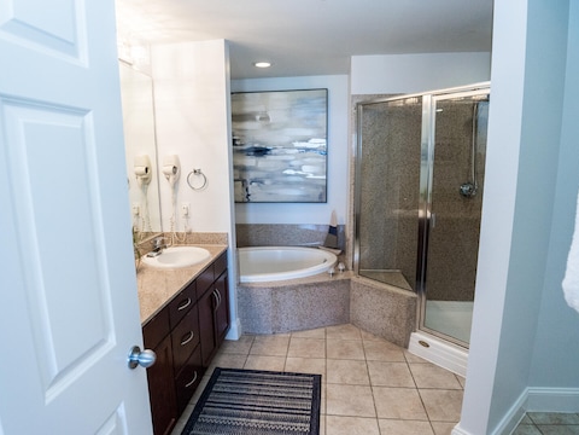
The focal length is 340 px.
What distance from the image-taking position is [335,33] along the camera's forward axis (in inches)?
91.9

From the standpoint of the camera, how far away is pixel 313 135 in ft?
11.4

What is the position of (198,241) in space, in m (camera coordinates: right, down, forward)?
(-0.74, 0.19, 2.69)

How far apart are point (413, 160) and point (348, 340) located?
62.8 inches

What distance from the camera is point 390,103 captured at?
287 cm

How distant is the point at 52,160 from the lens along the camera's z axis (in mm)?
631

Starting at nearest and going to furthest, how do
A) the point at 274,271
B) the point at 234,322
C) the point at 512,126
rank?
the point at 512,126
the point at 234,322
the point at 274,271

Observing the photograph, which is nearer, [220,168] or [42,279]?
[42,279]

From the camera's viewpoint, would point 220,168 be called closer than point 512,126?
No

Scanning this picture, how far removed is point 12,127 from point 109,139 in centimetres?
25

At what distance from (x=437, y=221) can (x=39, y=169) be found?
2744mm

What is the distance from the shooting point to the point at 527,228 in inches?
60.4

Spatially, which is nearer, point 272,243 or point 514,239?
point 514,239

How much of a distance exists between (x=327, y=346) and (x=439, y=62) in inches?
99.9

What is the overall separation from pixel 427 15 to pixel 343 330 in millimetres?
2393

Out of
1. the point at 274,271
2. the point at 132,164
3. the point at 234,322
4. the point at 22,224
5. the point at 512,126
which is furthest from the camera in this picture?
the point at 274,271

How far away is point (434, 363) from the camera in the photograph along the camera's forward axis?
2473mm

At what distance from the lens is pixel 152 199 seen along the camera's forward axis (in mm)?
2556

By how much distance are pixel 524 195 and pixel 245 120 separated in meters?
2.65

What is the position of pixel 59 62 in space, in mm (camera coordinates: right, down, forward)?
(-449, -302, 641)

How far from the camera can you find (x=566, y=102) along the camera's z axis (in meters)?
1.66

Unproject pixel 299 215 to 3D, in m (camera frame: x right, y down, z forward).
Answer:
(0.10, -0.02, 3.68)

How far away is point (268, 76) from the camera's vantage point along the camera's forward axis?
3424 millimetres
